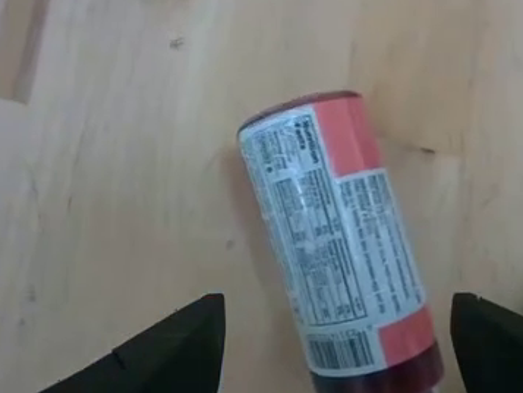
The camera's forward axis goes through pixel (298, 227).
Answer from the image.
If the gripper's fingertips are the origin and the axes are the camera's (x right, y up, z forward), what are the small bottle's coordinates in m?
-0.001, 0.008, 0.003

